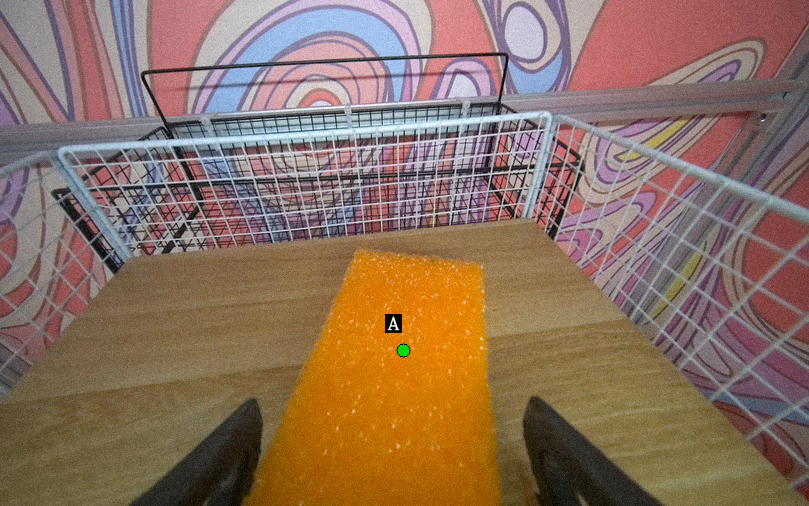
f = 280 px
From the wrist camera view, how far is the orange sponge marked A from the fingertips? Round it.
2 centimeters
